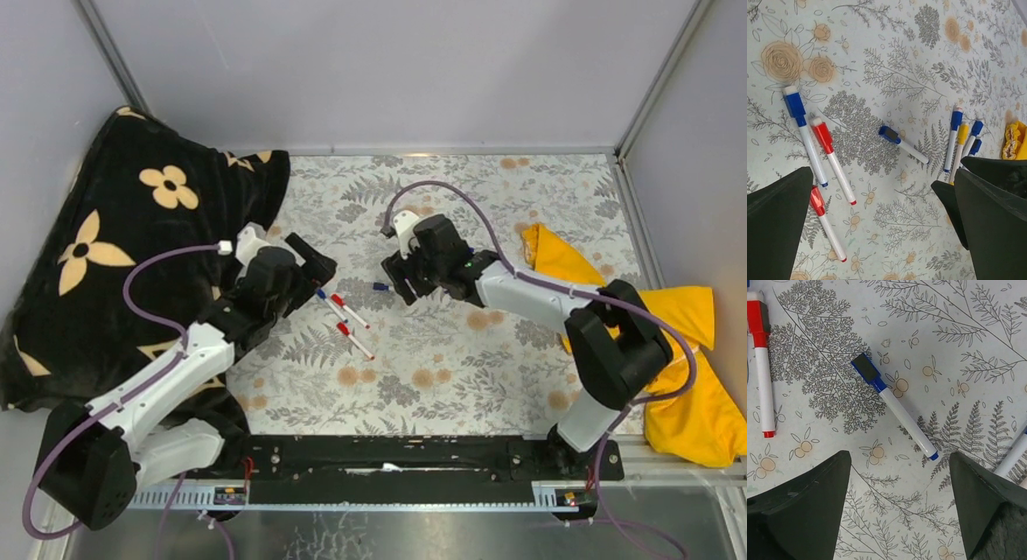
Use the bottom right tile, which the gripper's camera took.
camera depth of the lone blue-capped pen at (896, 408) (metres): 0.208
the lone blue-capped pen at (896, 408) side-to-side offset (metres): left 0.003
